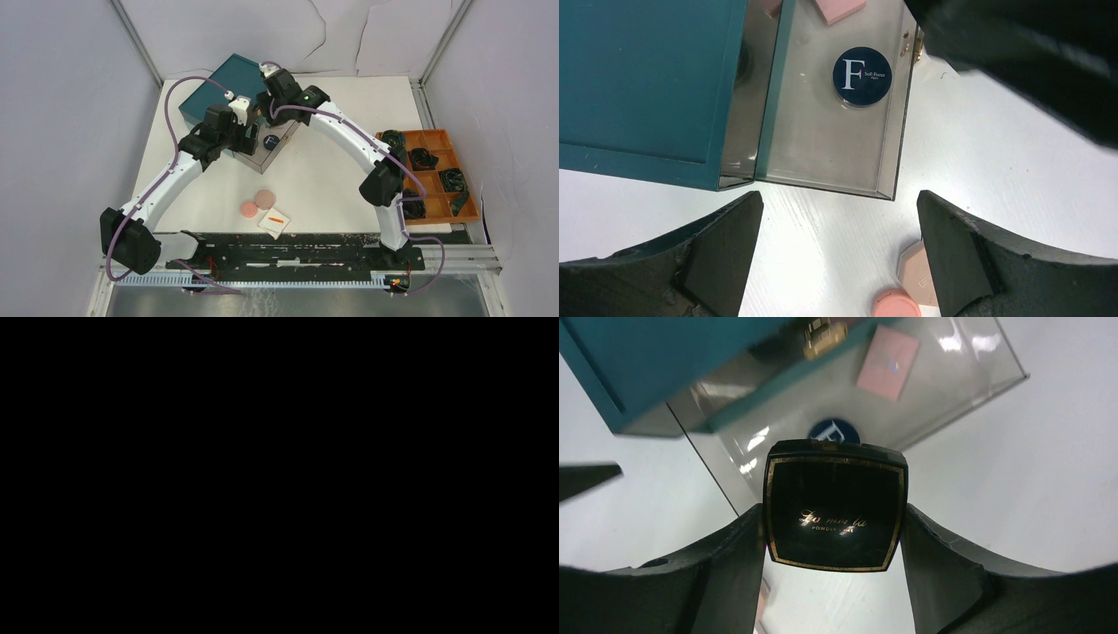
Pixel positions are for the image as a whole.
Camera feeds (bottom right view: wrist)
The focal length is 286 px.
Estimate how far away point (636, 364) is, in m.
0.194
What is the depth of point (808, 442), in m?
0.126
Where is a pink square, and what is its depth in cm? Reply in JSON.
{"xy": [887, 371], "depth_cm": 33.0}
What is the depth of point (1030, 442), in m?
0.350
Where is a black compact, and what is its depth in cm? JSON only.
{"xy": [835, 496], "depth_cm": 12.5}
